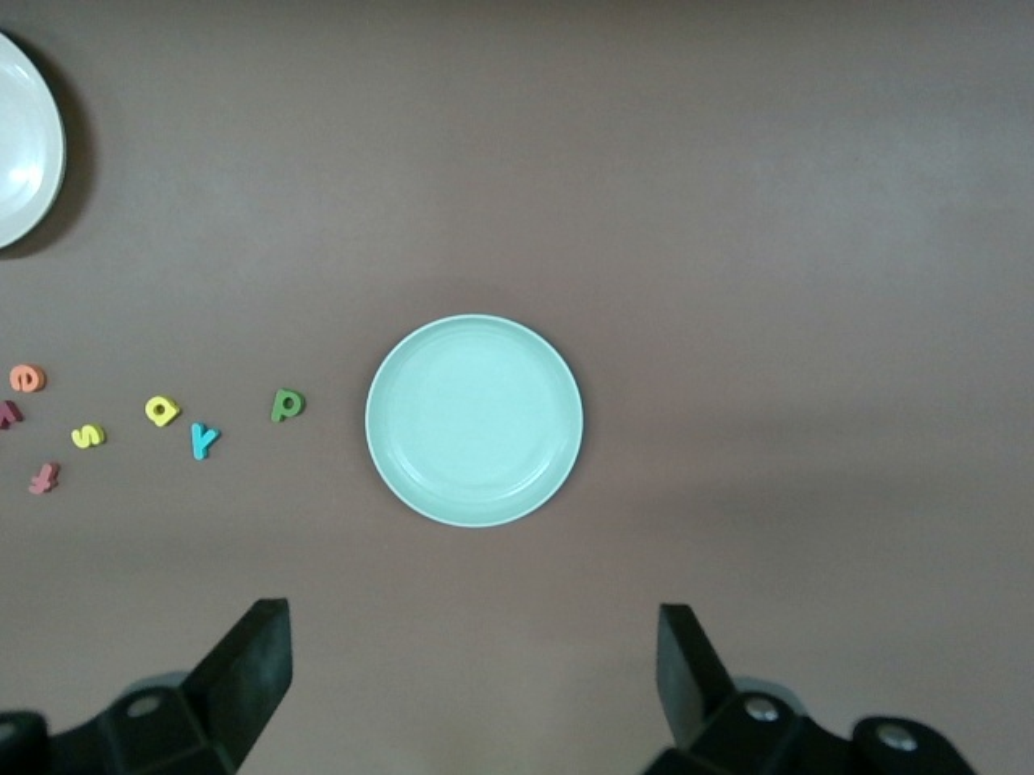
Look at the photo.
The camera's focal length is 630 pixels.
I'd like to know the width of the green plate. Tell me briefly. Approximately 198 millimeters.
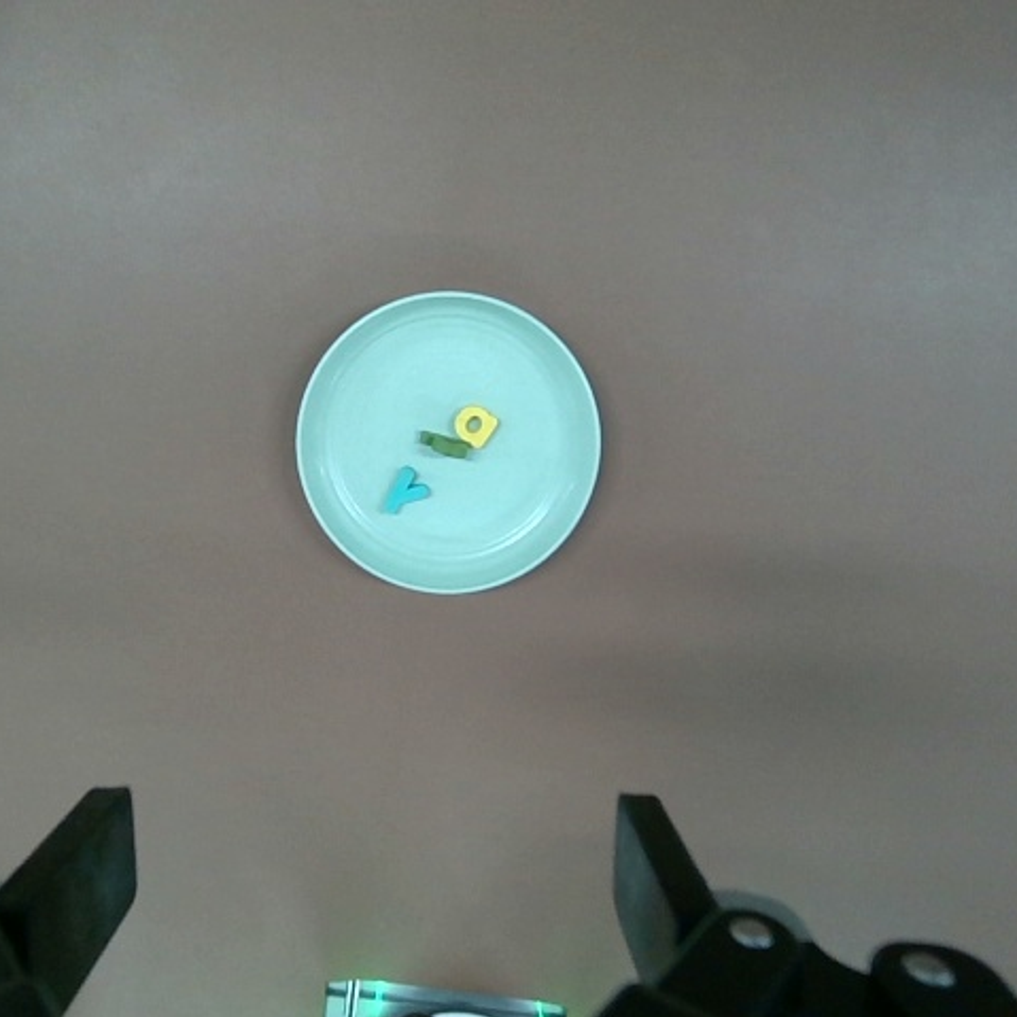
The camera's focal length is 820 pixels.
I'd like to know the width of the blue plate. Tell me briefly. Approximately 197 millimeters.
